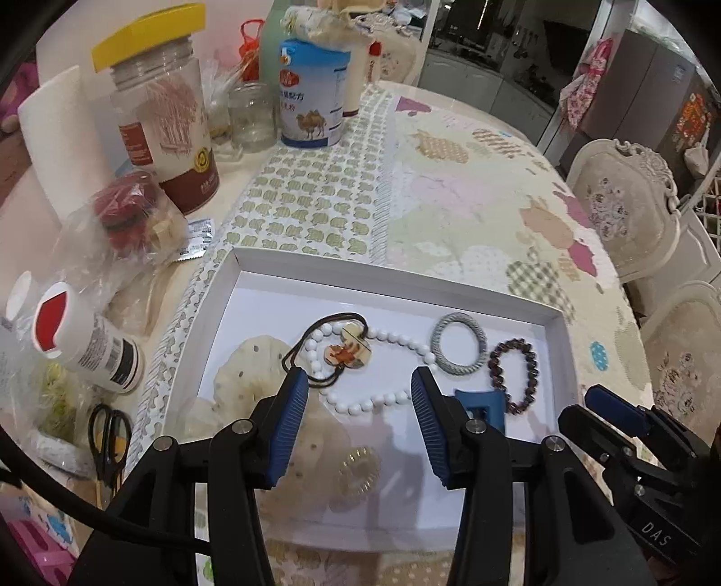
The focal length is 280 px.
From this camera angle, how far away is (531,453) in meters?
0.065

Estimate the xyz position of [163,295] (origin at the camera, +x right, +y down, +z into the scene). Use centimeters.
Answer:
(-19.7, -0.7, 22.7)

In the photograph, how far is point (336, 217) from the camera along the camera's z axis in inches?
11.74

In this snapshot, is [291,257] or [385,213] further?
[385,213]

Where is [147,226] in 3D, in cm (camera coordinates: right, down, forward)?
(-20.0, -7.1, 19.6)

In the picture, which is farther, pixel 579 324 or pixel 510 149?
pixel 510 149

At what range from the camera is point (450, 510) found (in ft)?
0.536

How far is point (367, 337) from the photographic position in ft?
0.748

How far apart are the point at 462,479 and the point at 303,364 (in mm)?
155

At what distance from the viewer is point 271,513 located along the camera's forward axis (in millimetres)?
133

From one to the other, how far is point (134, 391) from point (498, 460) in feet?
0.871

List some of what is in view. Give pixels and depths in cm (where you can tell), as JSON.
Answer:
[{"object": "white shallow box", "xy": [450, 288], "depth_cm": 23.8}, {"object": "paper roll", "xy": [58, 144]}, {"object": "glass jar", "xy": [252, 117]}, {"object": "cream scrunchie", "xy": [252, 365], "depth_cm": 17.7}, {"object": "grey hair ring", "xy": [459, 345]}, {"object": "clear coil tie", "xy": [358, 471]}]

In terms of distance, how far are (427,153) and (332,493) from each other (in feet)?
1.545

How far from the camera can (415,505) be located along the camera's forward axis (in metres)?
0.165

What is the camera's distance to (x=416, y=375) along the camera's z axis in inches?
4.58

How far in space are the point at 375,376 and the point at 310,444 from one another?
0.257ft

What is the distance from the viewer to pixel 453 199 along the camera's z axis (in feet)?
1.149

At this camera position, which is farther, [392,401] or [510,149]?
[510,149]
